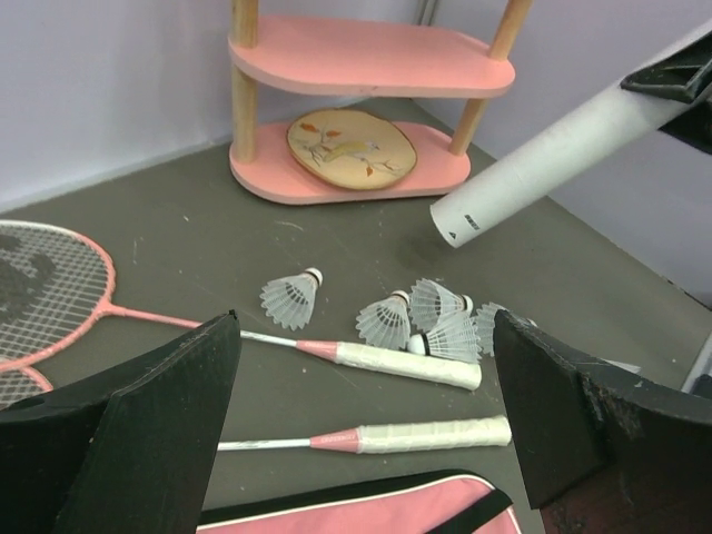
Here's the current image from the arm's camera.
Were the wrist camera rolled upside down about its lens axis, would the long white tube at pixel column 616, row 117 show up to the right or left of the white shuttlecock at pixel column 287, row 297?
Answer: left
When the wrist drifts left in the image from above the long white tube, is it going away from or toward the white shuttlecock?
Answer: toward
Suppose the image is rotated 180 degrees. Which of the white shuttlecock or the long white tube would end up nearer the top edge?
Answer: the white shuttlecock
